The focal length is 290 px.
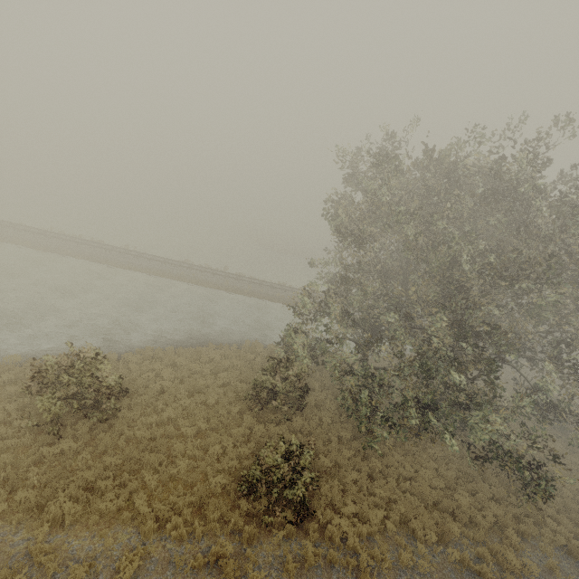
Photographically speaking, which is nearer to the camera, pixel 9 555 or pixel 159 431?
pixel 9 555

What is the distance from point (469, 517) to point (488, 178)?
14.6m

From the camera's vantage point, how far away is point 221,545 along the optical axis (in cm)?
907

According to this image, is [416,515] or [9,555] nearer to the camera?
[9,555]

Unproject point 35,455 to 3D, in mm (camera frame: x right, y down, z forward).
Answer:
(-8957, 5860, 10219)

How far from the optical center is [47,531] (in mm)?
8000

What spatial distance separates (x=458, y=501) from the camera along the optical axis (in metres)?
12.9

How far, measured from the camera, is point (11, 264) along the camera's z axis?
24.2m

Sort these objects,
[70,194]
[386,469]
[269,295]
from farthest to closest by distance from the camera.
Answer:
[70,194] > [269,295] > [386,469]

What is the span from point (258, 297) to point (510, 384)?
2693cm

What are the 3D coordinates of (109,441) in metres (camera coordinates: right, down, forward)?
(-6.82, 5.76, 10.94)

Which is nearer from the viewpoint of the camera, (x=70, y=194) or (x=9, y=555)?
(x=9, y=555)

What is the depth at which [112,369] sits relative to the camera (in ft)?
48.2

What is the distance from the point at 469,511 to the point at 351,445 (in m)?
5.37

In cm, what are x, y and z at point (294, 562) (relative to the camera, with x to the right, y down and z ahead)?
(16, 863, 916)

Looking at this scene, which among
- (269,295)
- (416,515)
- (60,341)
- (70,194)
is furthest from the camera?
(70,194)

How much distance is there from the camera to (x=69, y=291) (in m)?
22.5
